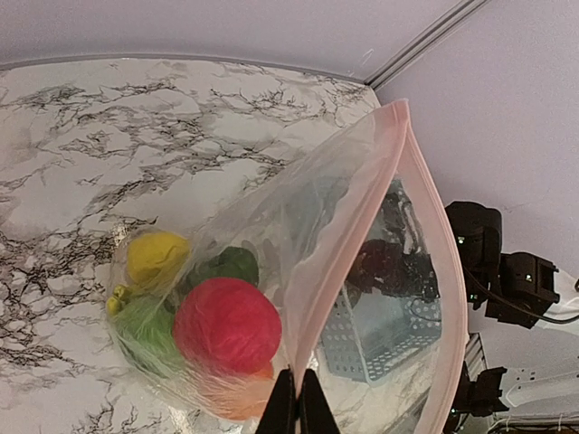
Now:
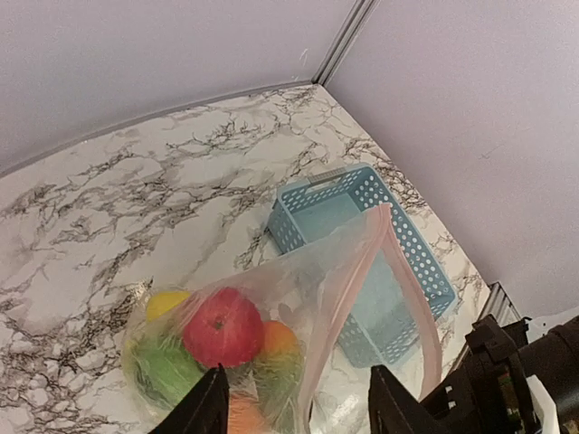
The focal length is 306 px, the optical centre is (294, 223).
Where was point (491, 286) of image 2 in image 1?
[471, 334]
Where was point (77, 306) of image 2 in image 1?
[66, 222]
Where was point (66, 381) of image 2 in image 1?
[29, 299]
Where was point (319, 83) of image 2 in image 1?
[371, 86]
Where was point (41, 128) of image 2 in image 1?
[89, 29]
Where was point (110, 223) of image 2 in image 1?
[130, 148]
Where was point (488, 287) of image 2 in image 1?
[469, 335]
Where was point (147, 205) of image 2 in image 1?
[174, 143]
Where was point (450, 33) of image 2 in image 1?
[515, 83]
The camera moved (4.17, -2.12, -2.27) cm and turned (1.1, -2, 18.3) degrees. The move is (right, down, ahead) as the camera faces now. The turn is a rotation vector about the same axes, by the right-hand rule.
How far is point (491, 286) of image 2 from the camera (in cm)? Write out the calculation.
In image 1: (471, 334)
Lens distortion: too large to triangulate
Depth ≈ 66.1 cm
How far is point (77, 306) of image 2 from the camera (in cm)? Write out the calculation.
In image 1: (66, 222)
Lens distortion: too large to triangulate
Depth ≈ 31.4 cm
